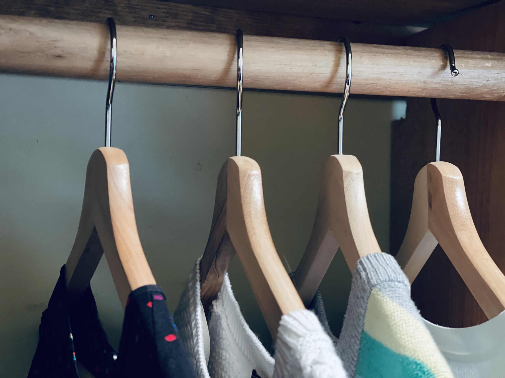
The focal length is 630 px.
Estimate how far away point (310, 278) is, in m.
0.51
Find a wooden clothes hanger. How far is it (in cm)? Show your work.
Pixel: (245, 233)
Edges: (238, 31), (273, 336)
Apparent size = sqrt((273 - 238)^2 + (336 - 31)^2) = 307 px
True size ≈ 20.7 cm
Distance = focal length * true size / apparent size = 630 * 20.7 / 307 = 42.5 cm
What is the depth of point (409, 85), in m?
0.49
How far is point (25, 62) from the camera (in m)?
0.41
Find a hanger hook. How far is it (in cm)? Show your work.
Pixel: (111, 81)
Edges: (107, 146), (113, 19)
Apparent size = sqrt((113 - 107)^2 + (146 - 19)^2) = 127 px
True size ≈ 8.6 cm
Distance = focal length * true size / apparent size = 630 * 8.6 / 127 = 42.7 cm
